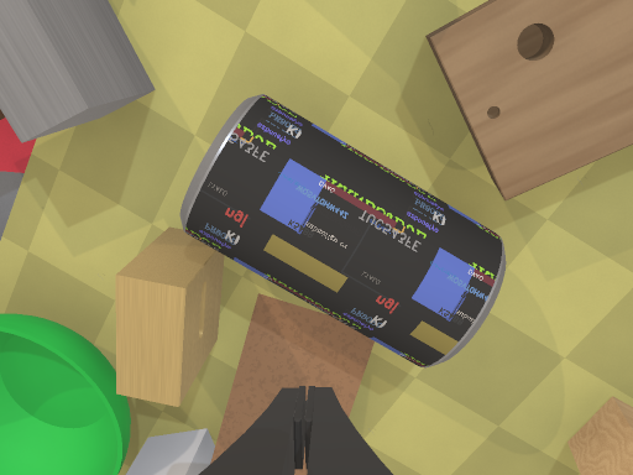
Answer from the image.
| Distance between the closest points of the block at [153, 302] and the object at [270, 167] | 0.014m |
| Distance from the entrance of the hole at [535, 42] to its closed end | 0.016m |
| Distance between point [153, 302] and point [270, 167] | 0.080m |
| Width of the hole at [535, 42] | 0.013m |
